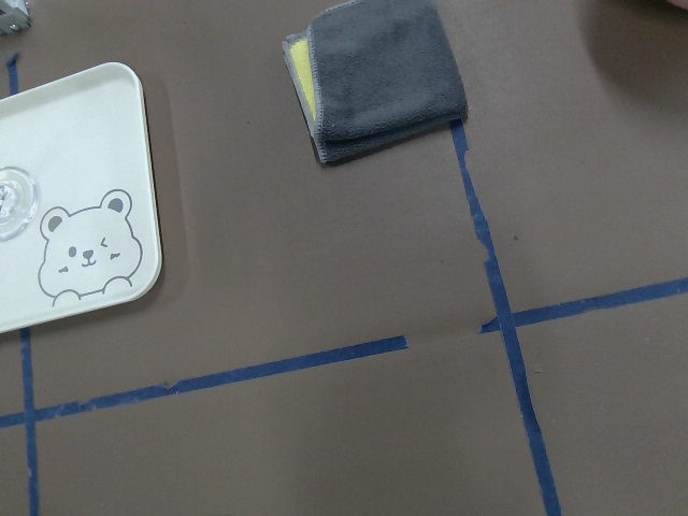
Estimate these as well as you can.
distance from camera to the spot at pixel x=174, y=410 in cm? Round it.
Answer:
39
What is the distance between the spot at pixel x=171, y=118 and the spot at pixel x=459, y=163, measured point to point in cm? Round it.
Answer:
26
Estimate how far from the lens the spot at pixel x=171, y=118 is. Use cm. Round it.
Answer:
44
